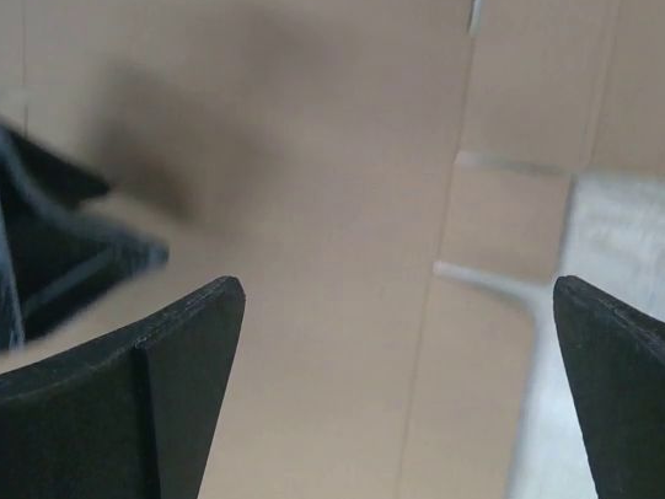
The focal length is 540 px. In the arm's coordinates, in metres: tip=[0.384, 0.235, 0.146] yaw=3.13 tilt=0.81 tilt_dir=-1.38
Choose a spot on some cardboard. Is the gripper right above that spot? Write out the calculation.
Cardboard: at (632, 12)
Where the gripper would land: (451, 233)
Gap right in the image ≈ 0.085 m
Gap up in the image ≈ 0.106 m
Image right, in the arm's axes = (cos(yaw), sin(yaw)) = (cos(3.13), sin(3.13)) = (-1.000, 0.012)
Image up, in the arm's axes = (-sin(yaw), cos(yaw)) = (-0.012, -1.000)
Move = gap right * image right + gap up * image up = 0.085 * (-1.000, 0.012) + 0.106 * (-0.012, -1.000) = (-0.086, -0.105) m
New position = tip + move = (0.384, 0.235) + (-0.086, -0.105) = (0.298, 0.130) m
Distance to move = sqrt((-0.086)^2 + (-0.105)^2) = 0.136 m
Lined up (within 0.02 m)? 0.136 >= 0.02, so no
